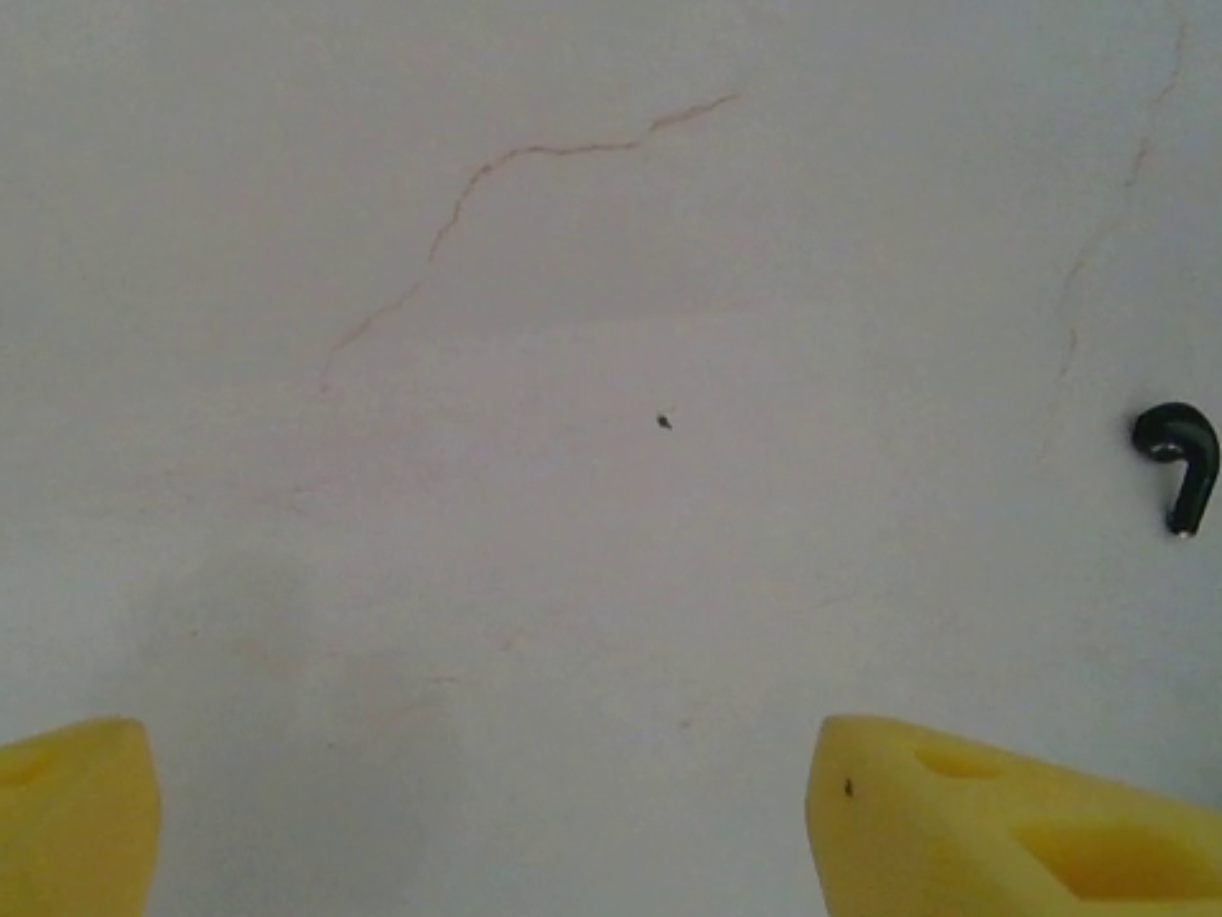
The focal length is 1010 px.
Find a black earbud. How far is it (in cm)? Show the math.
Location: (1169, 434)
Edge pixels: (1161, 407), (1204, 510)
Apparent span = √((1204 - 1161)² + (510 - 407)²) = 112 px
Actual span ≈ 2.7 cm
Distance from the camera = focal length · actual span / apparent span = 1010 · 2.7 / 112 = 24.3 cm
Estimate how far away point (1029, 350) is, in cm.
25.0
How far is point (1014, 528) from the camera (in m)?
0.238
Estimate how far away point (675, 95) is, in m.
0.241
